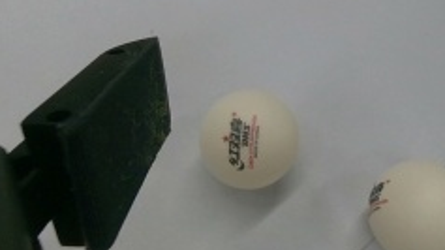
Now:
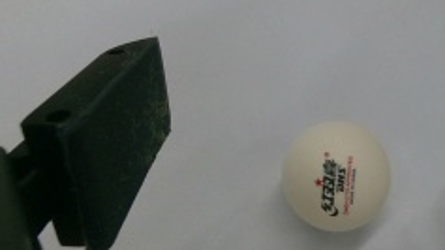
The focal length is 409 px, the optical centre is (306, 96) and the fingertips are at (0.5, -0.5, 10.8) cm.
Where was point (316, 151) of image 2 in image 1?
[226, 112]
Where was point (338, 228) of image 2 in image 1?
[249, 185]
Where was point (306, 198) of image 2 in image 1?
[217, 155]
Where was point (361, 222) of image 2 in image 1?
[271, 180]
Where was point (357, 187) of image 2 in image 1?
[261, 142]
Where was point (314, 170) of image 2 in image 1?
[223, 128]
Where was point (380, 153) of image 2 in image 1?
[288, 117]
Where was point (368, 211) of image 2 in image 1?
[276, 169]
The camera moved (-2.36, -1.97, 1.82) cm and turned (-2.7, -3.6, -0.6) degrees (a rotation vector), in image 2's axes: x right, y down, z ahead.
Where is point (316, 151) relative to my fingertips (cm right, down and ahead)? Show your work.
Same point in image 1: (226, 112)
Lens distortion: small
Corrected for the turn = (226, 112) rotated by (2.7, 3.6, 0.6) degrees = (252, 92)
Parallax in x = 252 - 316 = -64 px
Pixels from centre = 252 - 306 = -54 px
Depth = (focal length · move right - pixels from centre · move ahead) / parallax = (409 · (-2.36) - (-54) · 1.82) / (-64) = (-965.24 - (-98.28)) / (-64) = -866.96 / (-64) = 13.5 cm
Right of the camera = (x - centre x) · depth / focal length = (316 - 306) · 13.5 / 409 = 0.3 cm
Down from the camera = (y - centre y) · depth / focal length = (151 - 96) · 13.5 / 409 = 1.8 cm
From the fingertips = (right, down, depth) - fingertips = (0.3, 1.8, 13.5) - (0.5, -0.5, 10.8) = (-0.2, 2.3, 2.7) cm
Would closing now pinch that exact spot? no
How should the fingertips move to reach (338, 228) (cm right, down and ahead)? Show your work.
Same point in image 1: (249, 185)
Lens distortion: small
Corrected for the turn = (249, 185) rotated by (2.7, 3.6, 0.6) degrees = (275, 164)
Parallax in y = 164 - 228 = -64 px
Pixels from centre = 164 - 96 = 68 px
Depth = (focal length · move down - pixels from centre · move ahead) / parallax = (409 · (-1.97) - 68 · 1.82) / (-64) = (-805.73 - 123.76) / (-64) = -929.49 / (-64) = 14.5 cm
Right of the camera = (x - centre x) · depth / focal length = (338 - 306) · 14.5 / 409 = 1.1 cm
Down from the camera = (y - centre y) · depth / focal length = (228 - 96) · 14.5 / 409 = 4.7 cm
From the fingertips = (right, down, depth) - fingertips = (1.1, 4.7, 14.5) - (0.5, -0.5, 10.8) = (0.6, 5.2, 3.7) cm
Would closing now pinch that exact spot? no
